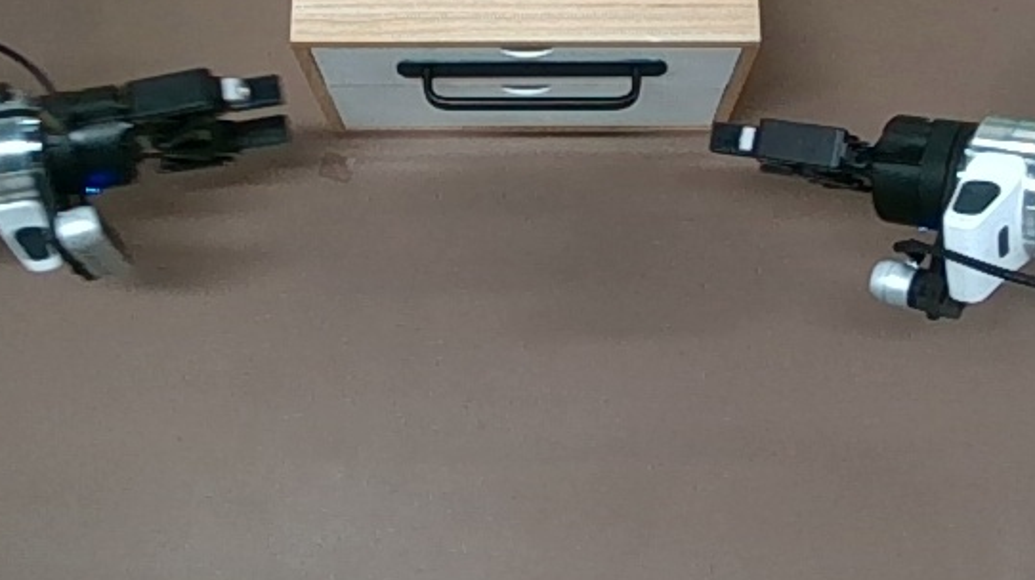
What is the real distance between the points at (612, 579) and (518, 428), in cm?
14.0
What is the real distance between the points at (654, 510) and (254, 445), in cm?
33.3
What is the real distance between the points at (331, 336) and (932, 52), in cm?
59.9
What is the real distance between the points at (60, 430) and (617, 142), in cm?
53.3
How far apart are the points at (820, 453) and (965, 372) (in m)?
0.143
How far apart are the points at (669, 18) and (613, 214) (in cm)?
23.7
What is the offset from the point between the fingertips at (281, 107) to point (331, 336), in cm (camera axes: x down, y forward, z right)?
19.2, 13.5, 1.6
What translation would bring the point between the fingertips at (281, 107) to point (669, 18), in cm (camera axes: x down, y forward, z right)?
-6.6, -0.7, 28.8
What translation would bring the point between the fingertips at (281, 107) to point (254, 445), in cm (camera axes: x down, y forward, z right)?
27.7, 10.4, -4.2
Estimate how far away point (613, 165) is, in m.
1.110
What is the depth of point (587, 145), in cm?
111.5
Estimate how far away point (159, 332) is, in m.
1.062
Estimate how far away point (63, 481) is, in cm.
102.1
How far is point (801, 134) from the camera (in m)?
0.814
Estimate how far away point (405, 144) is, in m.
1.119
